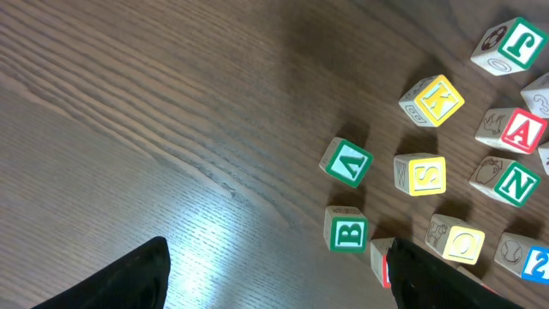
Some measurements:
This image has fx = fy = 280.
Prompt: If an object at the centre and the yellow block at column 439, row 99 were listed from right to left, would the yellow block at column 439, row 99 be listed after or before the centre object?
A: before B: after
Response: A

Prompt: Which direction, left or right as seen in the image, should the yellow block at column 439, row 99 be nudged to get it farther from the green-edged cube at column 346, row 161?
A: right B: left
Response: A

